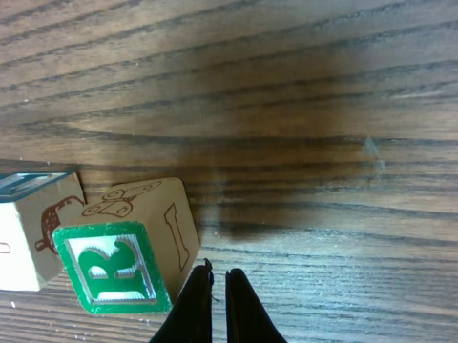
For a 10 cm opening, is the teal-lettered cube at [127, 247] narrow enough? (Y/N)
Y.
What's the depth of the teal-lettered cube at [127, 247] in this frame? Round it.
It's about 8 cm away.
